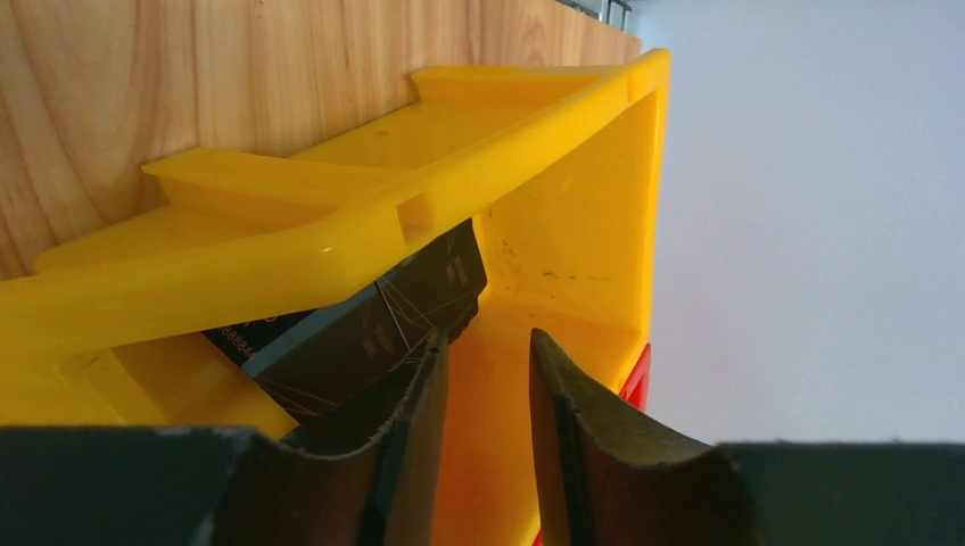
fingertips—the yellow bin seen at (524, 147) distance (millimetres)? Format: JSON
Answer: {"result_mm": 68}
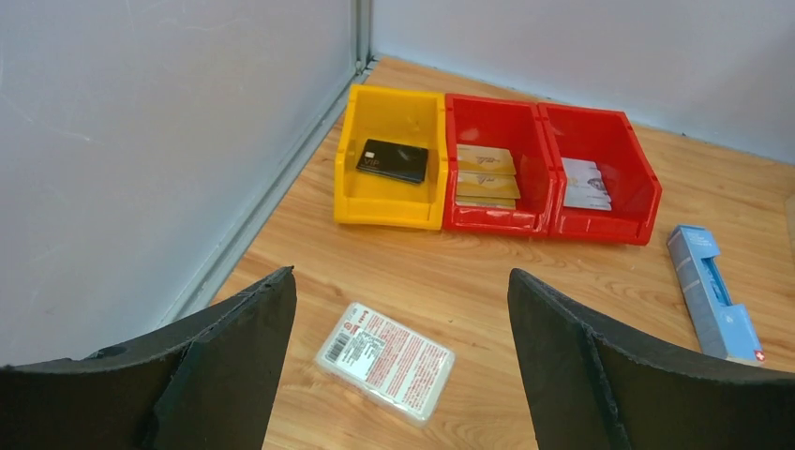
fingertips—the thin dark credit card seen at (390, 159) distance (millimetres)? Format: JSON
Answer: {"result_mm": 395}
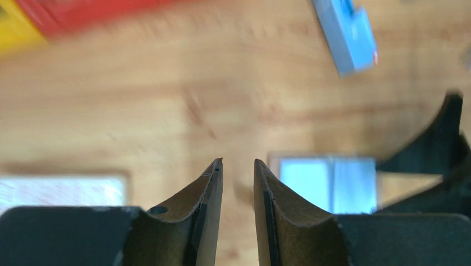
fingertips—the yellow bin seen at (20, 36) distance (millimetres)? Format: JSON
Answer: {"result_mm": 219}
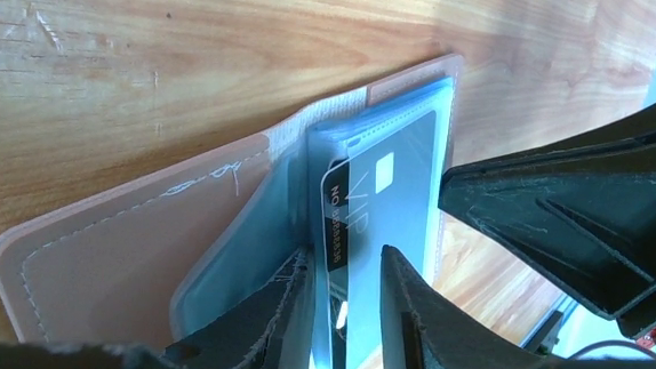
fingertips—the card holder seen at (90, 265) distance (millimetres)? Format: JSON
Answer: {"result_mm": 72}
